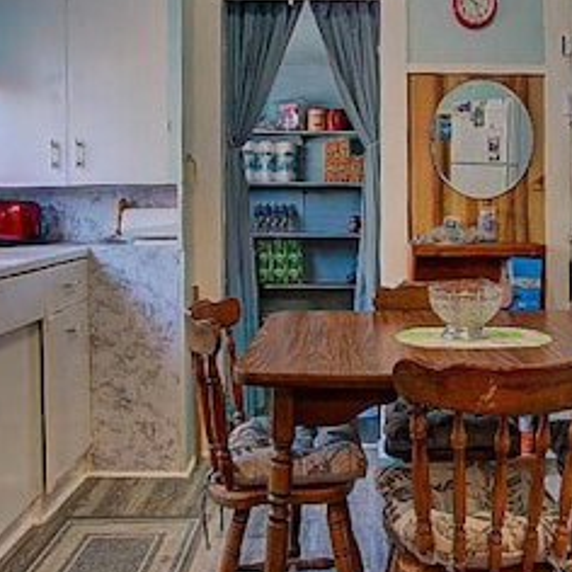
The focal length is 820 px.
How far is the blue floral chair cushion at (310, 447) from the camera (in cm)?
207.2
